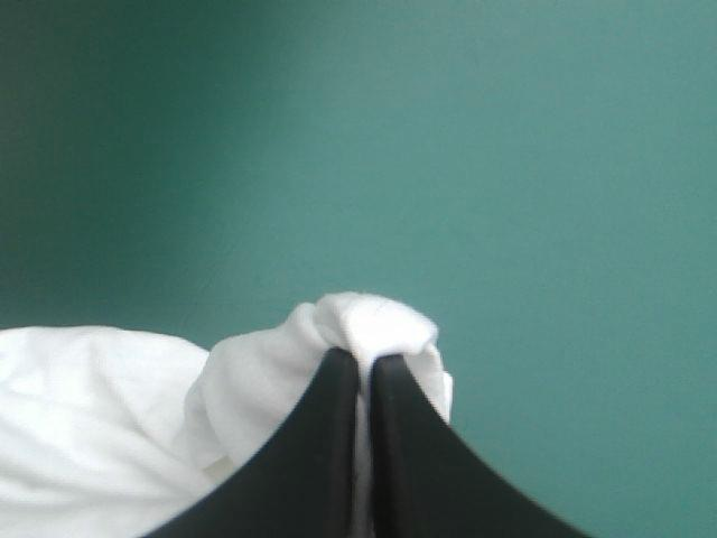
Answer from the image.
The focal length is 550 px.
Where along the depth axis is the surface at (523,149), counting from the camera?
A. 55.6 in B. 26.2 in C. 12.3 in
C.
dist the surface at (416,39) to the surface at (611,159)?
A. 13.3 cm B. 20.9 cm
A.
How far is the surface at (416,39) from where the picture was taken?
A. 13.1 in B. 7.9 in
A.
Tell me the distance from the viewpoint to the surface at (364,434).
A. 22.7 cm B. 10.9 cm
B.
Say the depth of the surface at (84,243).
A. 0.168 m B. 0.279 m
B.
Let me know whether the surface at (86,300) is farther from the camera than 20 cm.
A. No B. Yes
B.
